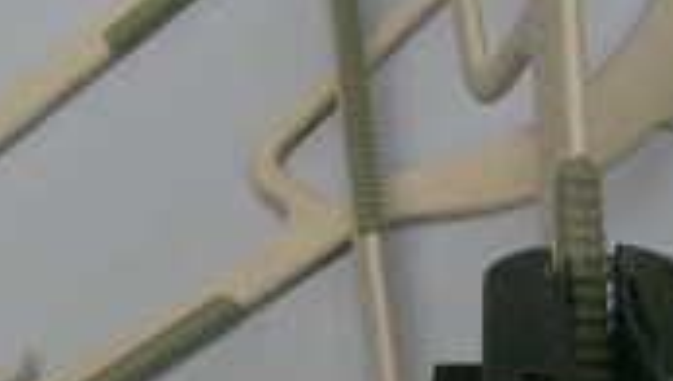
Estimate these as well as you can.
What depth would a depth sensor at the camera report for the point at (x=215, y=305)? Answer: 18.9cm
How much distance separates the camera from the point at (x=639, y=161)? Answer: 19.0cm
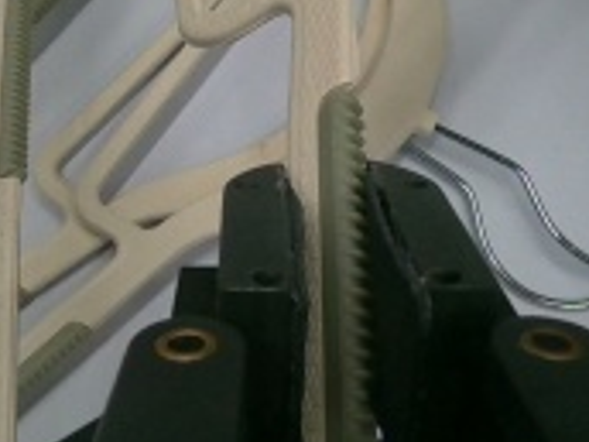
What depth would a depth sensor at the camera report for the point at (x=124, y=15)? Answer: 23.5cm
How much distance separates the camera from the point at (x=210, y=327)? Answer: 7.3cm
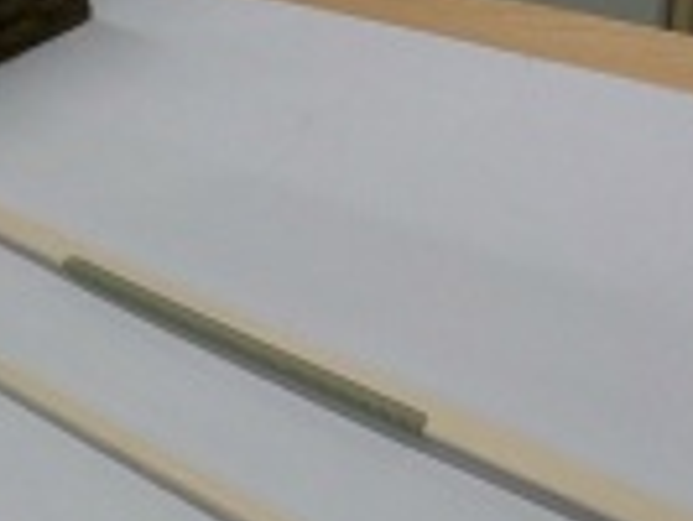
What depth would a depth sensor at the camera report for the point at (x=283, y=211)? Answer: 41.3cm
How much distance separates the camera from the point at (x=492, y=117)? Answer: 46.0cm
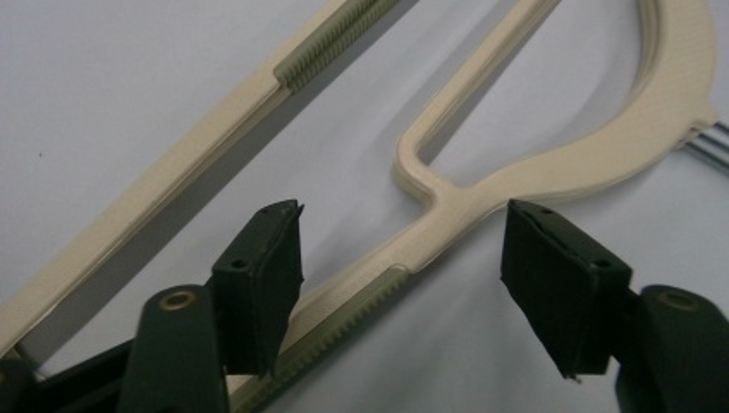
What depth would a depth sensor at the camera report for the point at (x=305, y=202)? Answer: 13.4cm
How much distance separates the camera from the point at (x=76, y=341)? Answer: 11.8cm
